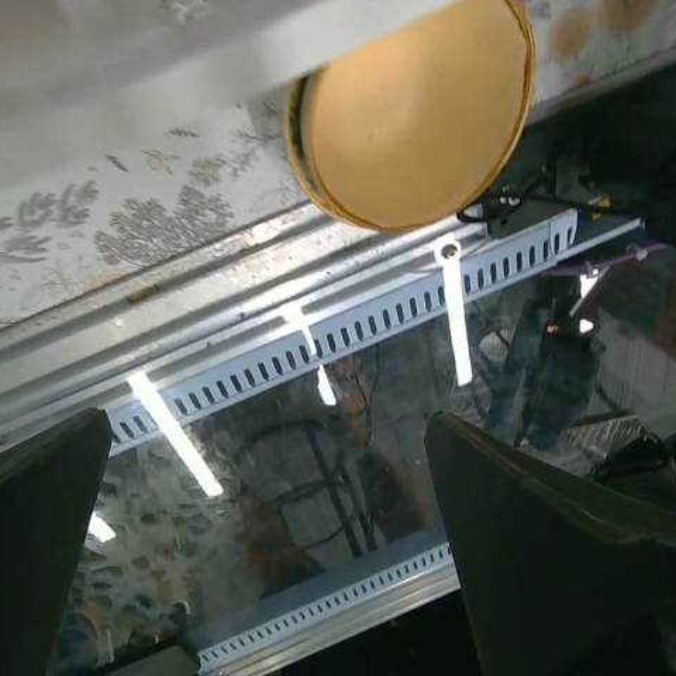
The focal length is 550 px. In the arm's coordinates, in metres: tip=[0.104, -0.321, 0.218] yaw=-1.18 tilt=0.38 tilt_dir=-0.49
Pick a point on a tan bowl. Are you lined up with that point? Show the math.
Tan bowl: at (406, 127)
Spot straight below the gripper: (162, 170)
Offset right in the image ≈ 0.127 m
Offset up in the image ≈ 0.025 m
Image right, in the arm's axes = (cos(yaw), sin(yaw)) = (cos(-1.18), sin(-1.18)) = (0.381, -0.925)
Image up, in the arm's axes = (-sin(yaw), cos(yaw)) = (0.925, 0.381)
Move = offset right × image right + offset up × image up = 0.127 × (0.381, -0.925) + 0.025 × (0.925, 0.381) = (0.072, -0.108) m
New position = tip + move = (0.104, -0.321) + (0.072, -0.108) = (0.176, -0.429) m
Distance to move = √(0.072² + (-0.108)²) = 0.130 m
Lined up (within 0.02 m)? 0.130 ≥ 0.02, so no
